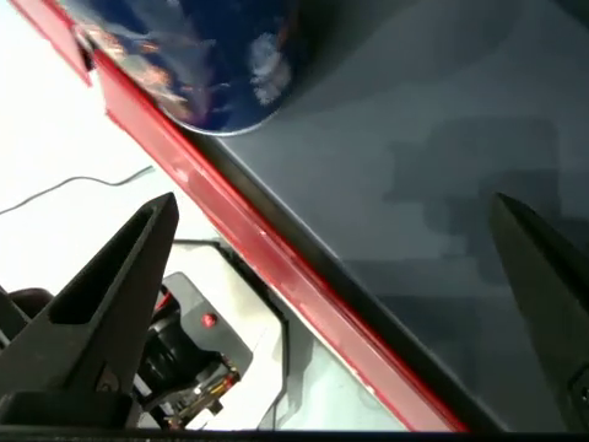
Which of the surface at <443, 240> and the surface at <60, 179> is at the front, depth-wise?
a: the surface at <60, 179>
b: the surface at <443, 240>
b
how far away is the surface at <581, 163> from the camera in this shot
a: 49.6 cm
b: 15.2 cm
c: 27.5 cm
b
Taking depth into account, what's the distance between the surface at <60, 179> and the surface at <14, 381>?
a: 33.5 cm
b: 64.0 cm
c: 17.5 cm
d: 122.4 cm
d
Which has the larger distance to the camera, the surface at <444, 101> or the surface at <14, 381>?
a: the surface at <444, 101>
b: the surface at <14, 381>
a
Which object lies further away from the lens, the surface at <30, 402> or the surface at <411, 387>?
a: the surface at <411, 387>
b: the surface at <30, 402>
a
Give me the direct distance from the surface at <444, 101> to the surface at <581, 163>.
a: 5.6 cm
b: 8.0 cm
a
